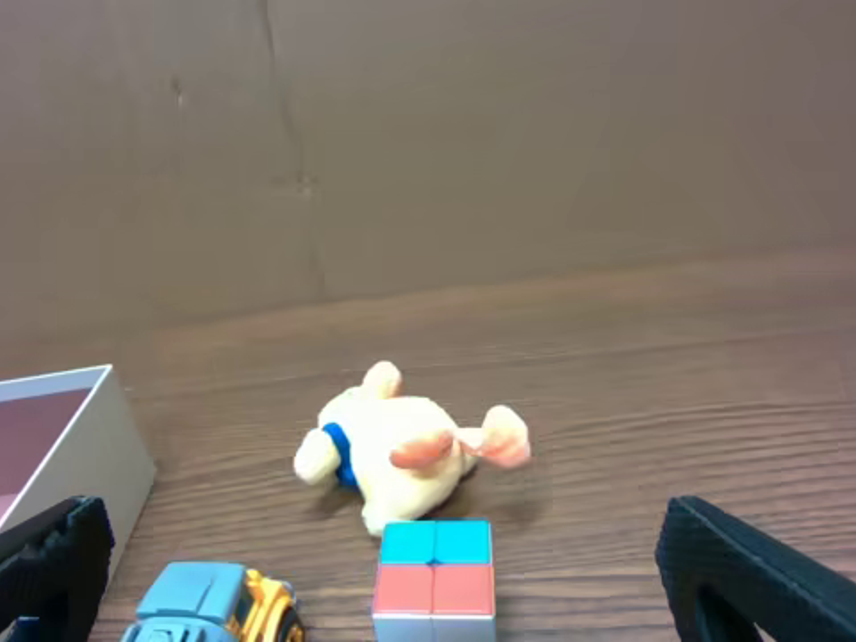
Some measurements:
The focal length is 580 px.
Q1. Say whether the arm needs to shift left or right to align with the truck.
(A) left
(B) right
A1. A

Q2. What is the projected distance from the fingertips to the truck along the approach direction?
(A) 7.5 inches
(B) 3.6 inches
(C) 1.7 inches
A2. B

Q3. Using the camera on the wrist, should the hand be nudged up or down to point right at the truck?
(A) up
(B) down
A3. B

